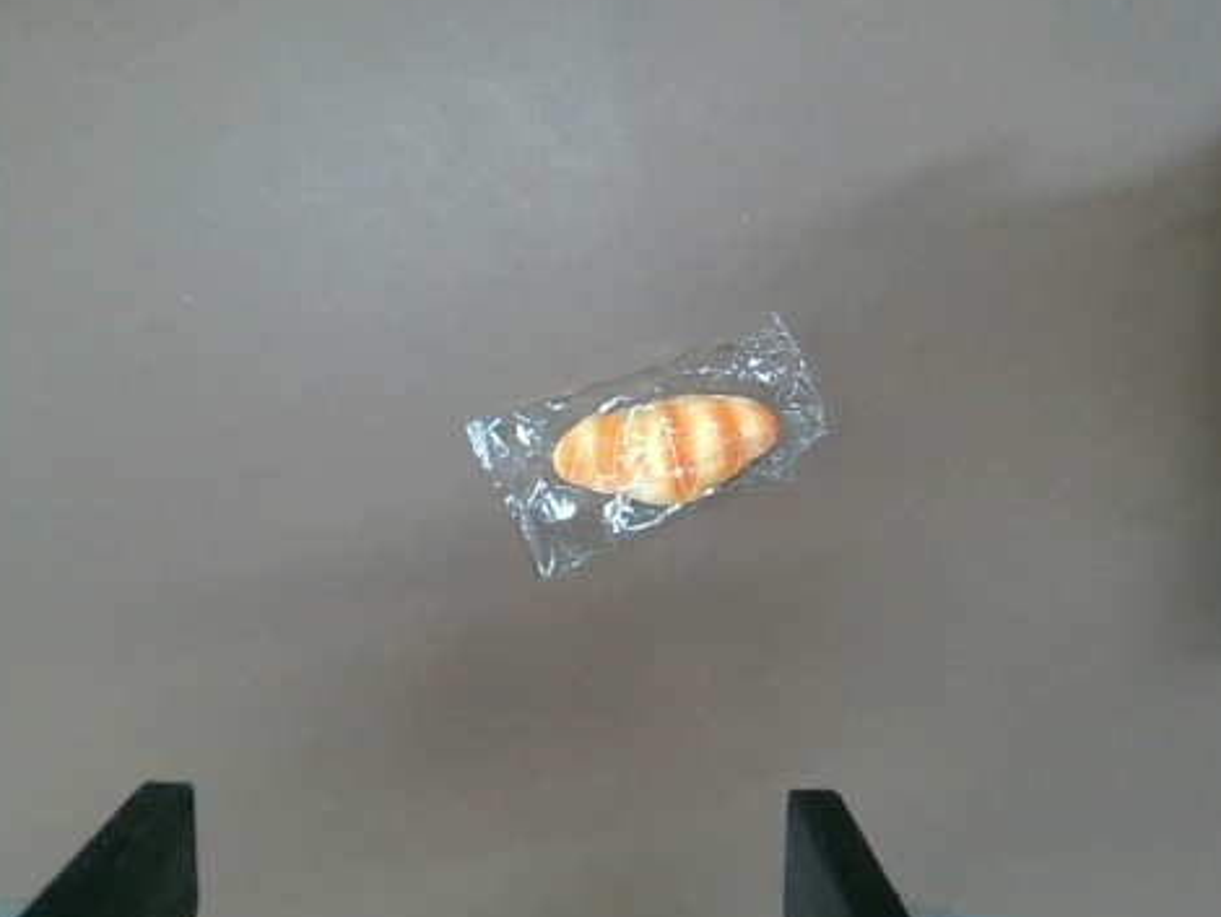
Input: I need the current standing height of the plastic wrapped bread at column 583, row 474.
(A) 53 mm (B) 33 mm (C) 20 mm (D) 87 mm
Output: B
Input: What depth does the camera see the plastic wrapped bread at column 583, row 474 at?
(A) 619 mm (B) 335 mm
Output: A
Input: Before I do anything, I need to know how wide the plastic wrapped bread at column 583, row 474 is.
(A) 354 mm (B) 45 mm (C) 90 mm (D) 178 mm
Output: C
